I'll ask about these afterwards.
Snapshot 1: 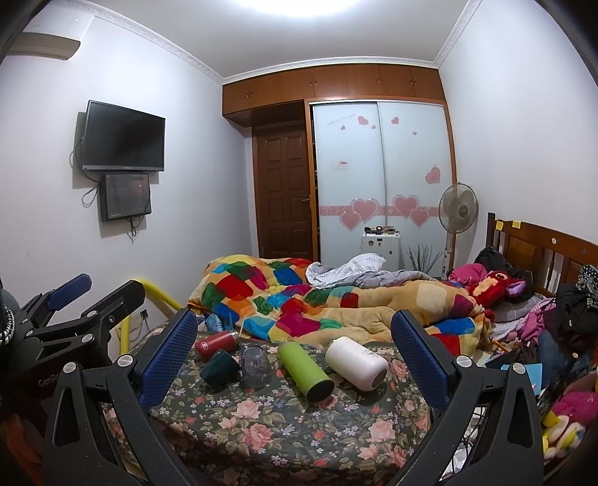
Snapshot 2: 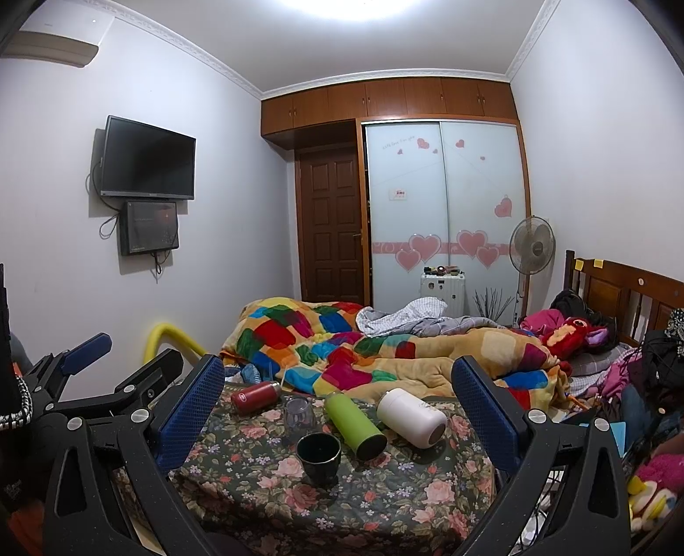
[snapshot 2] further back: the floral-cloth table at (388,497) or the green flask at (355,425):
The green flask.
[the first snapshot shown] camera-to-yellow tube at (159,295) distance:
1.45 metres.
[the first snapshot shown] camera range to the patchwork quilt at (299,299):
1.01 metres.
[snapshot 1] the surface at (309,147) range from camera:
2.16 metres.
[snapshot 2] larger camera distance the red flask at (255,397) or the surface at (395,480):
The red flask at (255,397).
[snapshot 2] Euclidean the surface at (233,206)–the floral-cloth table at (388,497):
2.19 metres.
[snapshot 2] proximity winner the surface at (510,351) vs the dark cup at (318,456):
The dark cup at (318,456).
